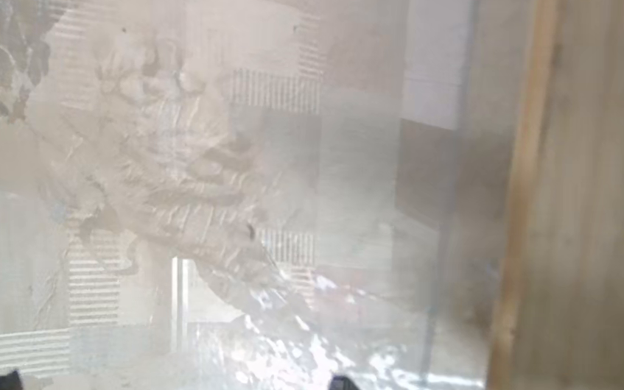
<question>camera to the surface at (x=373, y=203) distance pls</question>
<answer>12.6 cm</answer>
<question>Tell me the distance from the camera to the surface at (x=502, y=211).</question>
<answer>11.4 cm</answer>
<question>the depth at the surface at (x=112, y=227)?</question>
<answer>17.2 cm</answer>
